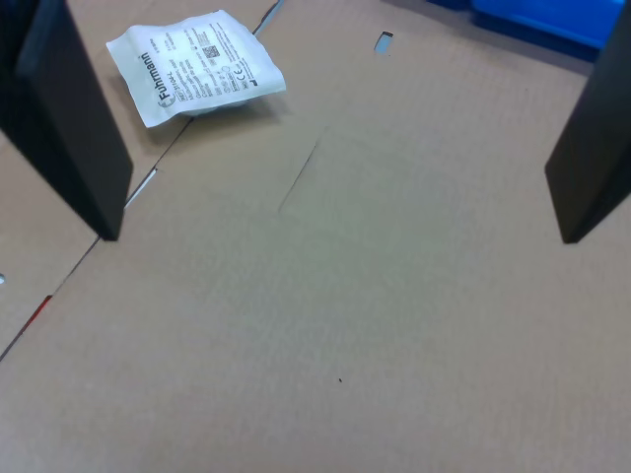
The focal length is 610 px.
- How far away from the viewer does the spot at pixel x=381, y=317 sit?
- ~30.1 centimeters
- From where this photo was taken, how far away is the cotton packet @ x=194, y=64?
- ~35.3 centimeters
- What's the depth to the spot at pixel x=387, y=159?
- ~37.3 centimeters
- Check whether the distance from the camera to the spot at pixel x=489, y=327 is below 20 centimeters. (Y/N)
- N
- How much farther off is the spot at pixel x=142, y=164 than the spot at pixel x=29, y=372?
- ~8.1 centimeters
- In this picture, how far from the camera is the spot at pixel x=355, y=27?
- ~45.4 centimeters
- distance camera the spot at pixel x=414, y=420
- ~27.1 centimeters
